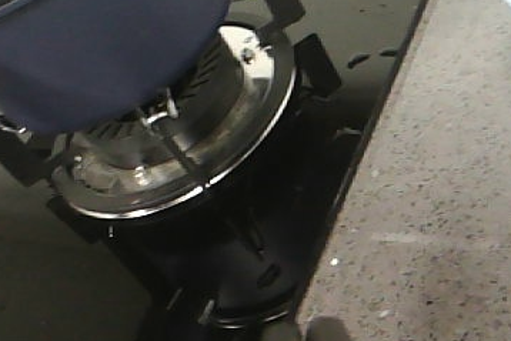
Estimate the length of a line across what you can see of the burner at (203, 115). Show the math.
True size ≈ 16.5 cm
Endpoints: (75, 209), (291, 52)
Size in the image = √((291 - 75)² + (209 - 52)²) = 267 px
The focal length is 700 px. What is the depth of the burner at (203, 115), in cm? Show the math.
Depth = focal length × true size / size in the image = 700 × 16.5 / 267 = 43.3 cm
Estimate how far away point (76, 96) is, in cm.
35.8
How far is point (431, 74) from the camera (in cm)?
39.4
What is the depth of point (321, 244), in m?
0.343
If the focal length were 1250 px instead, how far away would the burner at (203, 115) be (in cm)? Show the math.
Depth = focal length × true size / size in the image = 1250 × 16.5 / 267 = 77.2 cm
